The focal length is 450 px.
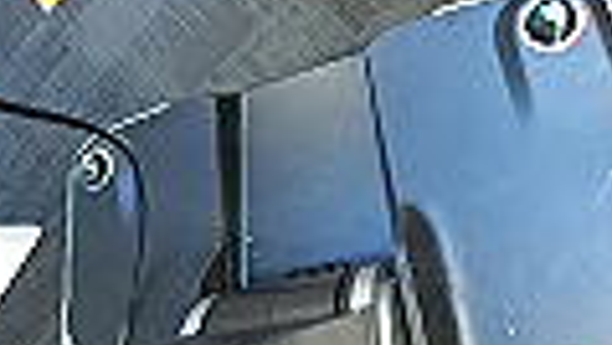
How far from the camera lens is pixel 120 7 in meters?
1.01

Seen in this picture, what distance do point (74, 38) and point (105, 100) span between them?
7.52 inches

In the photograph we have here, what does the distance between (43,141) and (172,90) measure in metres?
0.35

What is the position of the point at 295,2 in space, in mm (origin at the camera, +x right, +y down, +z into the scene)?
(-17, -314, 830)

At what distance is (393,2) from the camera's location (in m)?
0.75

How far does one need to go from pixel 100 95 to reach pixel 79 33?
17.1 cm

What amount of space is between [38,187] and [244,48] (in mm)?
560

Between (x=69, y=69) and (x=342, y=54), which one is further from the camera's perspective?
(x=69, y=69)

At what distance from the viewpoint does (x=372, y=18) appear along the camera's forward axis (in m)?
0.76

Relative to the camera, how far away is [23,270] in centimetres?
99.6

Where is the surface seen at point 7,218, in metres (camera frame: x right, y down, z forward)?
(-0.657, 0.102, 1.047)

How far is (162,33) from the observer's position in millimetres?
951

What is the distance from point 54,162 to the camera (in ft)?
3.35

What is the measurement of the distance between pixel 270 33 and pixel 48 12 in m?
0.61

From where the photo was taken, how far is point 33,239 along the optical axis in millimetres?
905

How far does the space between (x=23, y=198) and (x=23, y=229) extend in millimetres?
202

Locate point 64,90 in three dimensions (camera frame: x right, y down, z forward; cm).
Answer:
(-53.9, -18.5, 104.9)

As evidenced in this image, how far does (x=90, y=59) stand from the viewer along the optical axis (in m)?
1.03

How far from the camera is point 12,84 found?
112.9 centimetres
